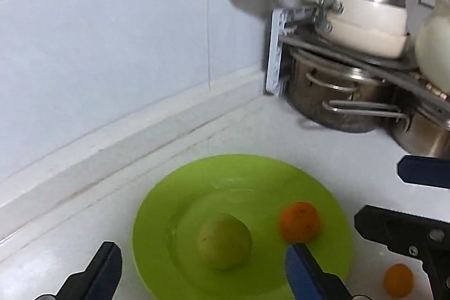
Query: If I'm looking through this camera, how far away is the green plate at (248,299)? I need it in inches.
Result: Close to 9 in.
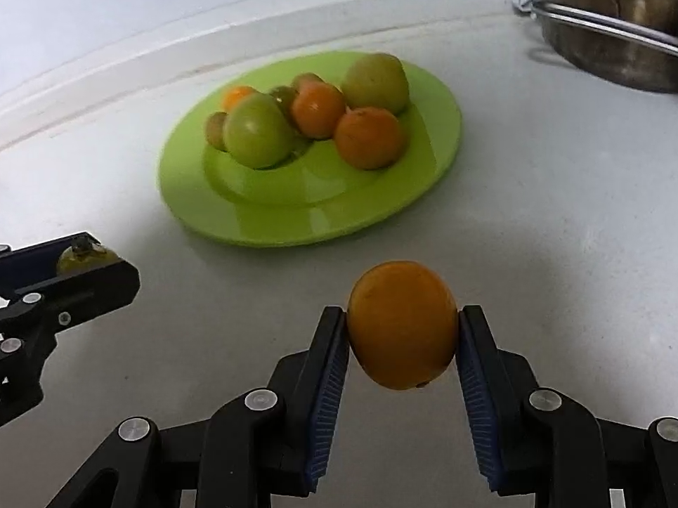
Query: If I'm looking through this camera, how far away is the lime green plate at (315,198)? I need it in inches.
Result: Close to 11 in.
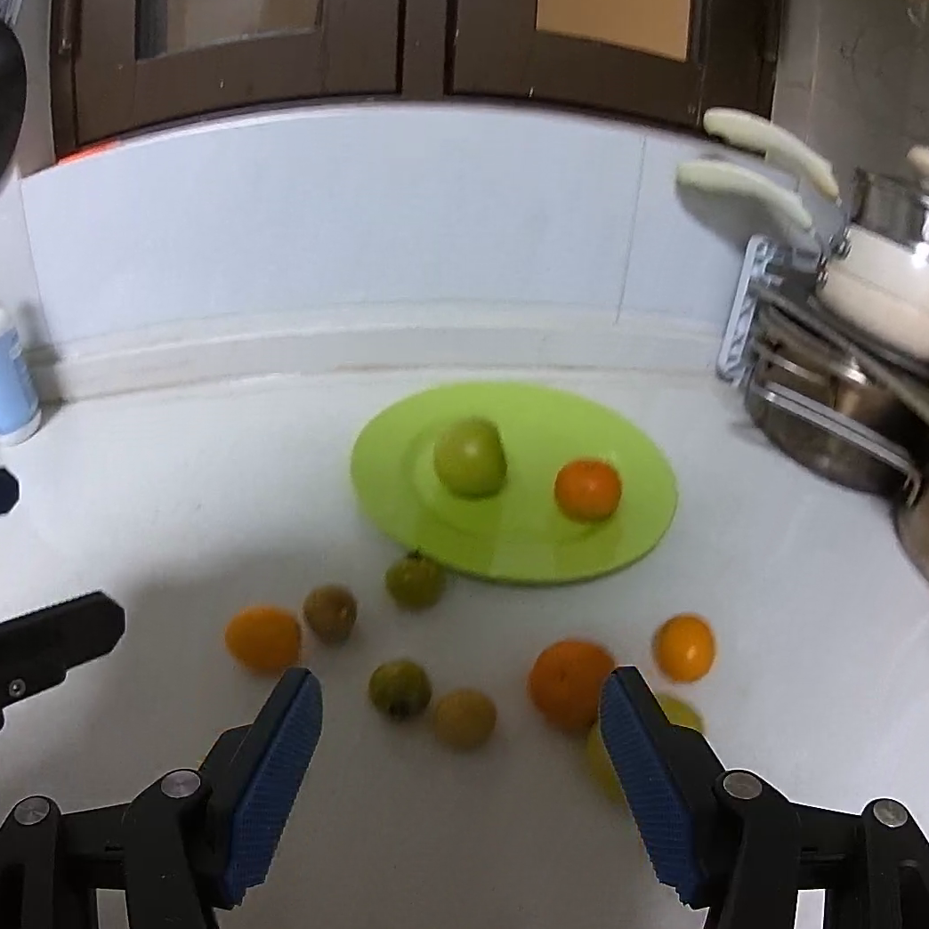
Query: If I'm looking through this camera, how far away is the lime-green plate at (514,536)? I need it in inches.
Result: Close to 13 in.
